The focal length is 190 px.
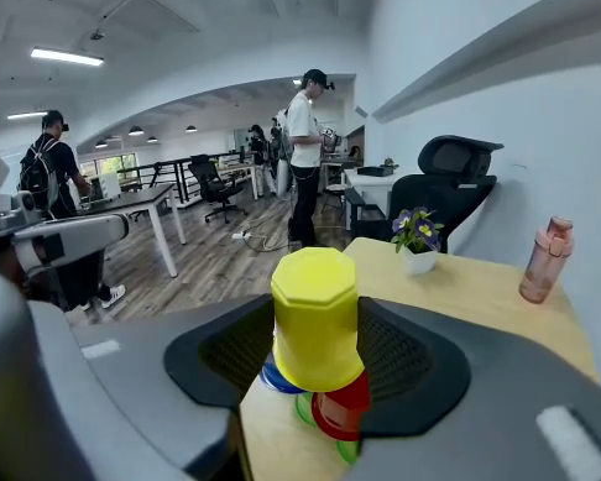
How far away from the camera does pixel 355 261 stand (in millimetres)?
483

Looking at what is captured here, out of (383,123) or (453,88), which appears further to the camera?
(383,123)

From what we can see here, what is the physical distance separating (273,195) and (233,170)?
41.70 inches

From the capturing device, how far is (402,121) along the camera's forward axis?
146.9 centimetres

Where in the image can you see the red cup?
(343, 407)

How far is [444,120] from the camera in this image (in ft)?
2.68

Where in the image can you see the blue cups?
(272, 376)

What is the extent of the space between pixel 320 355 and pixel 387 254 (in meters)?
0.45

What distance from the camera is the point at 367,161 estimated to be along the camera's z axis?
2.62 m

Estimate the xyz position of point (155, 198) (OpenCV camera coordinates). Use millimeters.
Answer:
(-1191, -296, 1295)

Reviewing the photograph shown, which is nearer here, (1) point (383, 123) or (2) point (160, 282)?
(2) point (160, 282)

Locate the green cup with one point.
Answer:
(349,449)

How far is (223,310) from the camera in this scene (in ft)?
0.26

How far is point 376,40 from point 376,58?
0.24 metres

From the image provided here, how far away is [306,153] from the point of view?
4.378ft

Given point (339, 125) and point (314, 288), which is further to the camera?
point (339, 125)

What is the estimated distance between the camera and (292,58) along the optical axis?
197.1cm

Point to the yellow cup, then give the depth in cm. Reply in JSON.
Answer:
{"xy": [318, 317], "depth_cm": 9.1}

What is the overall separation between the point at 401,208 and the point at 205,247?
2.08 meters

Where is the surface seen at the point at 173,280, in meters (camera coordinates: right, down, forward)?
(-1.159, 0.394, 1.568)

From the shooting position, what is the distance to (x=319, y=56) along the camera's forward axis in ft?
6.25

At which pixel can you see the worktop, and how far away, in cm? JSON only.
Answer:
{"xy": [465, 288], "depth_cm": 31.9}
